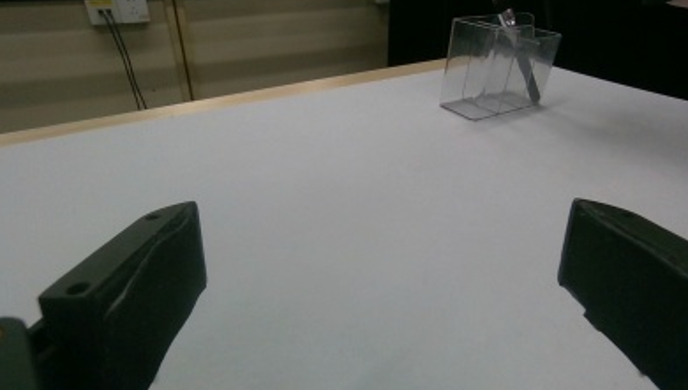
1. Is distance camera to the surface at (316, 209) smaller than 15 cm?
No
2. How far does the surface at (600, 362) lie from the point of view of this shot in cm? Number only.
18.7
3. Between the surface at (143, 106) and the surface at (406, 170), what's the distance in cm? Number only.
133.2
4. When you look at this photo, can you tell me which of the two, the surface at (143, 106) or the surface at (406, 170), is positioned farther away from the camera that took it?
surface at (143, 106)
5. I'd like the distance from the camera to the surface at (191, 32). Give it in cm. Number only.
136.0
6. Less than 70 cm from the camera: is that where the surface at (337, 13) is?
No
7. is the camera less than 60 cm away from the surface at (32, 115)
No
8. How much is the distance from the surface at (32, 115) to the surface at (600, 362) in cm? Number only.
152.4
